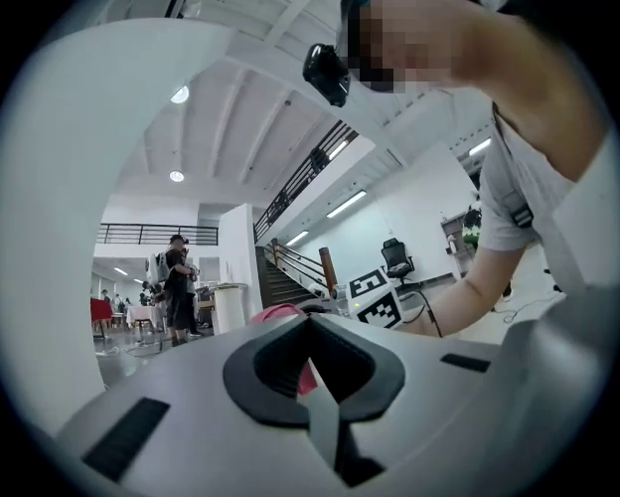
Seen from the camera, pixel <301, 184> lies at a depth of 4.0 meters.
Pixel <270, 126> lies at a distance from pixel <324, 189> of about 4.0 meters.
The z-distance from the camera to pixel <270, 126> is 4.5 meters.
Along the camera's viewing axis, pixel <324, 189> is 3.0 meters out.
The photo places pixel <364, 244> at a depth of 3.7 meters.
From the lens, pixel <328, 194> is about 3.2 meters away.
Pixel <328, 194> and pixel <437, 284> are 2.9 meters apart.
